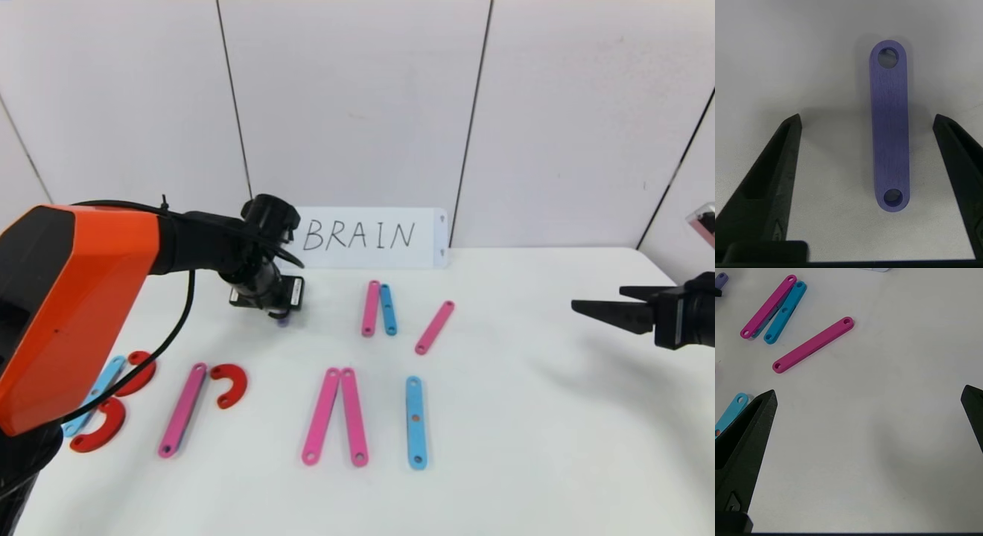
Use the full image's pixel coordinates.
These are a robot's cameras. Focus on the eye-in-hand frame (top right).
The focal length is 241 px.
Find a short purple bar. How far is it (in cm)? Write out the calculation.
Position in the image: (890, 127)
Endpoints: (887, 40), (894, 212)
Apparent size = √((894 - 887)² + (212 - 40)²) = 172 px
Actual size ≈ 8.6 cm
Depth = focal length × actual size / apparent size = 241 × 8.6 / 172 = 12.0 cm
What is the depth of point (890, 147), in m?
0.120
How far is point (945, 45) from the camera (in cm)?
12.3
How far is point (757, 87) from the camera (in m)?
0.126
